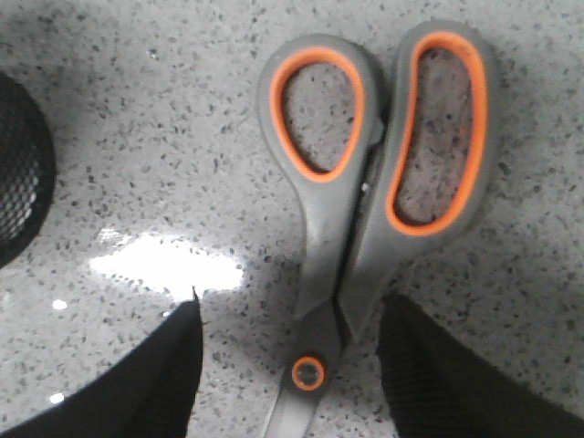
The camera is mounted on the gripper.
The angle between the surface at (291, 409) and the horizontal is 8 deg.
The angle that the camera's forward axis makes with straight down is 6 deg.
